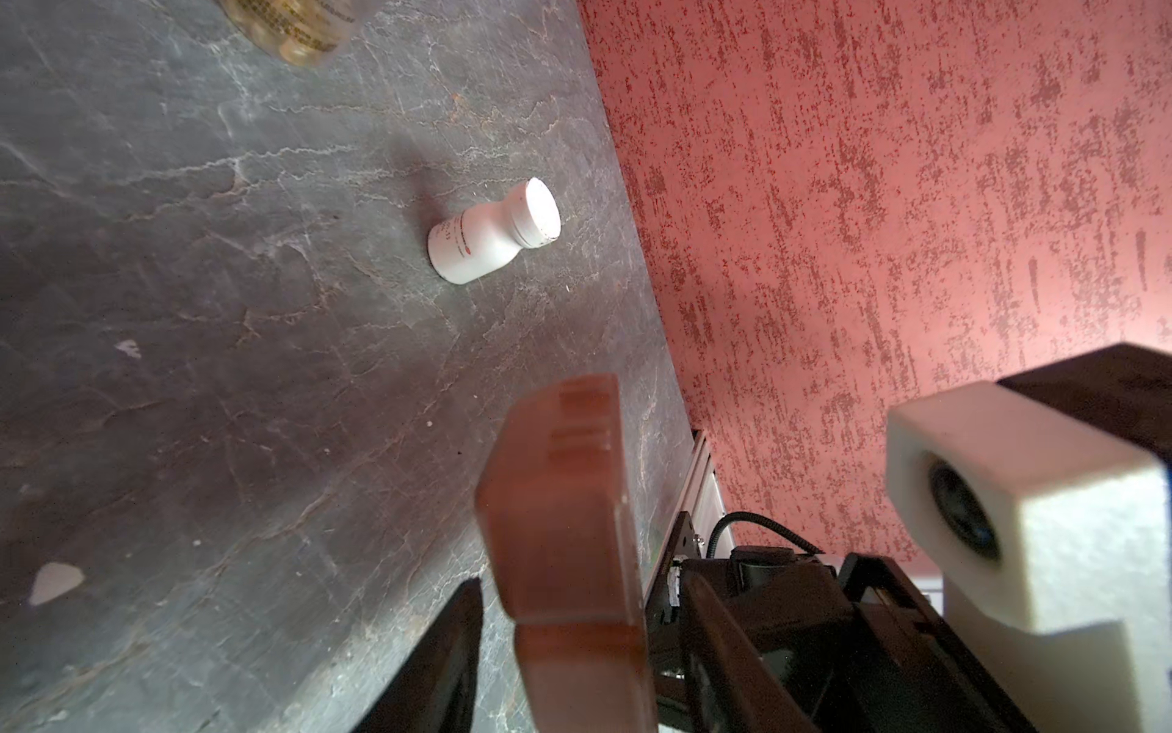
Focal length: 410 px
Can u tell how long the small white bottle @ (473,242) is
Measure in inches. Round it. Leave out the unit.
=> 3
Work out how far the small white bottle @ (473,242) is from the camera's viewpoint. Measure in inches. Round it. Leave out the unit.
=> 9
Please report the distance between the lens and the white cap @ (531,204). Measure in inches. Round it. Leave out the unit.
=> 8
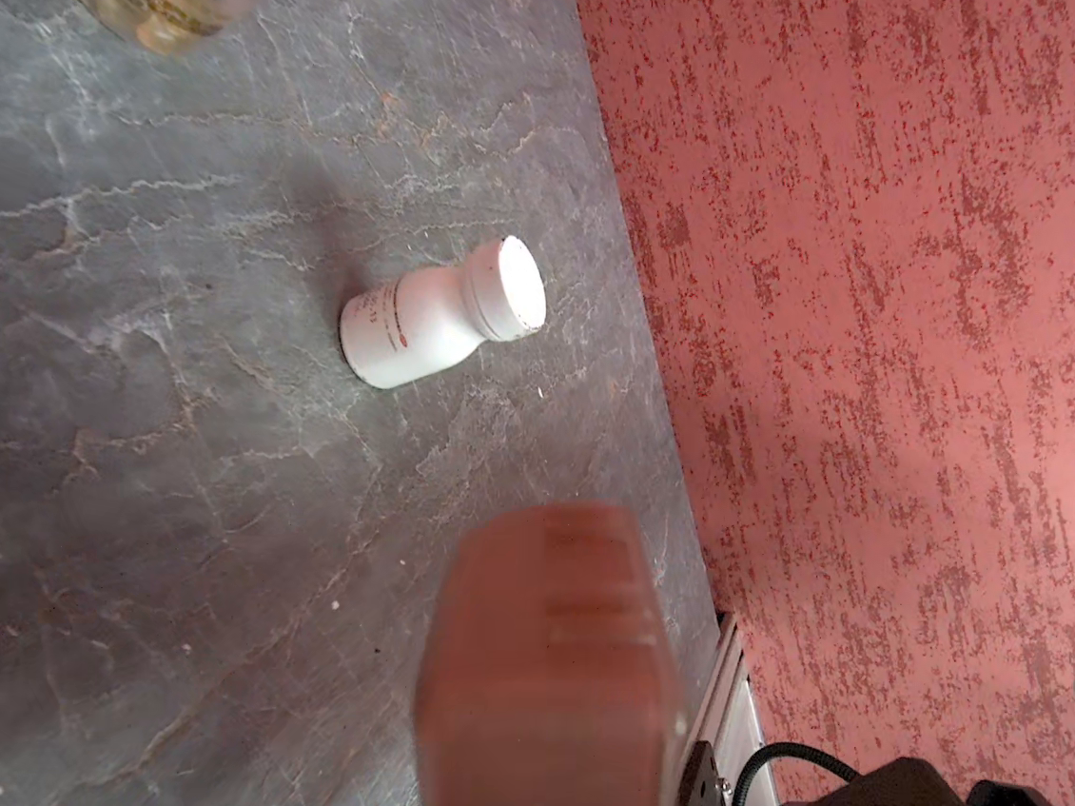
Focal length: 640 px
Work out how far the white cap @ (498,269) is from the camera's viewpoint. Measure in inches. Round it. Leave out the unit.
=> 8
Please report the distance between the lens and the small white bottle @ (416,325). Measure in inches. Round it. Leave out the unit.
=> 9
